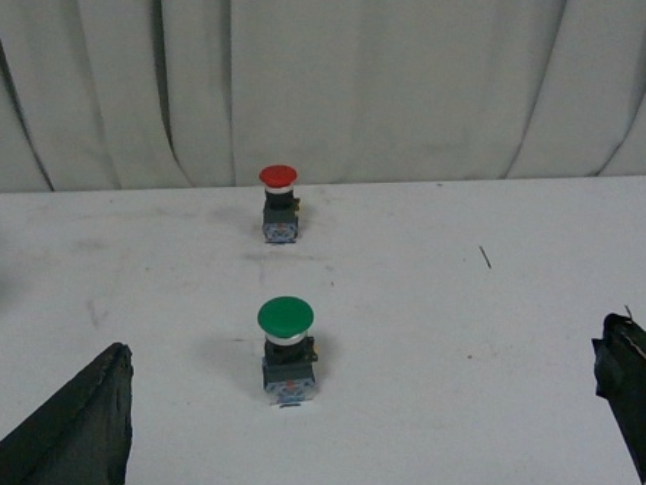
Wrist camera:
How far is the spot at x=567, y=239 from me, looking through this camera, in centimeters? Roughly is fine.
61

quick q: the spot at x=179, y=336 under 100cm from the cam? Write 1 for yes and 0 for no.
1

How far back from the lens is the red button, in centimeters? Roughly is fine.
57

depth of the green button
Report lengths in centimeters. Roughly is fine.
39

